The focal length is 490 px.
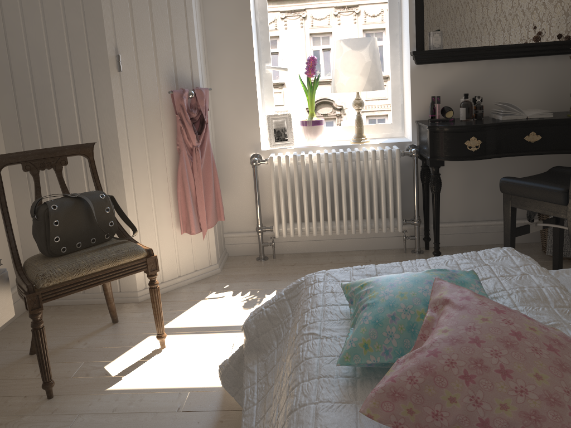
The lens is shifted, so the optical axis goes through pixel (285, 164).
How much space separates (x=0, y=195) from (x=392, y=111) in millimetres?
2327

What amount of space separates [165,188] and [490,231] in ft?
6.68

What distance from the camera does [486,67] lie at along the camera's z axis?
298cm

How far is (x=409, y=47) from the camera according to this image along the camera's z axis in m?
3.01

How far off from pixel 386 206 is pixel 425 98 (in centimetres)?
72

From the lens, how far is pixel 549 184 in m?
2.18

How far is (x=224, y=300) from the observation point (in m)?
2.60

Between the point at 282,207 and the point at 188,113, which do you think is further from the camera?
the point at 282,207

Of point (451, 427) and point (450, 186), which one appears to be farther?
point (450, 186)

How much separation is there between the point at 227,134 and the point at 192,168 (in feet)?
1.49

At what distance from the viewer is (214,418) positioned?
168cm

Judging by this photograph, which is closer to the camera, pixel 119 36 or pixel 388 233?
pixel 119 36

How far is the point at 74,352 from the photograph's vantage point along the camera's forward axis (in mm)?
2177

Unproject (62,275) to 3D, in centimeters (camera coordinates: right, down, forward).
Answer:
(-85, 42, 187)

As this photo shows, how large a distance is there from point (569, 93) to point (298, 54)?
163cm

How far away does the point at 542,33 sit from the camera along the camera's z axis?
2.92 meters

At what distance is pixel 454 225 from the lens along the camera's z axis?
3137 millimetres

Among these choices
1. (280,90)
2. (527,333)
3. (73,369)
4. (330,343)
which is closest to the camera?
(527,333)

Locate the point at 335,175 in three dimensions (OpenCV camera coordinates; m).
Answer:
(0.31, 0.07, 2.98)

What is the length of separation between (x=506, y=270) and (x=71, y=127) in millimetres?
2115

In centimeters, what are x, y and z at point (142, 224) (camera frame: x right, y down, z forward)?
(-77, 32, 264)

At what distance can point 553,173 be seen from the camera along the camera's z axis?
2.48 m

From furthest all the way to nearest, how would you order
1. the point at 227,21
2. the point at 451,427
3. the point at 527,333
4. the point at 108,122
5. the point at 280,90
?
the point at 280,90 → the point at 227,21 → the point at 108,122 → the point at 527,333 → the point at 451,427
